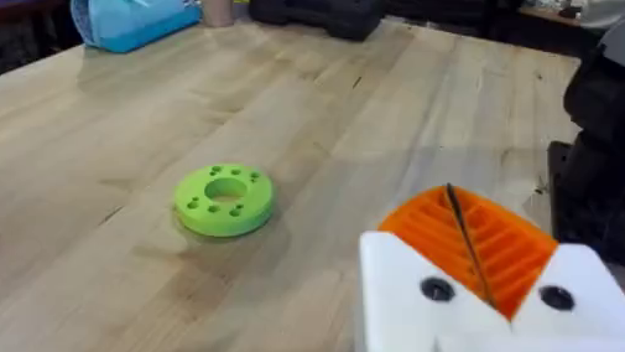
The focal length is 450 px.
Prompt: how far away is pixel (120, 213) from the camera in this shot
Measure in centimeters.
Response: Measured from the camera, pixel (120, 213) is 41.4 cm away.

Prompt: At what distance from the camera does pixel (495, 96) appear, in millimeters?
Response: Pixel (495, 96) sits 677 mm from the camera.

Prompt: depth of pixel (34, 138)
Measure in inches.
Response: From the lens, pixel (34, 138) is about 19.9 in away.

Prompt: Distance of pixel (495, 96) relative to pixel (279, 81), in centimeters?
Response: Between pixel (279, 81) and pixel (495, 96), the distance is 33.1 cm.

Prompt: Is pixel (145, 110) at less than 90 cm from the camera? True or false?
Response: true

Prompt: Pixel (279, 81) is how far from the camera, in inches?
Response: From where the picture was taken, pixel (279, 81) is about 26.3 in away.

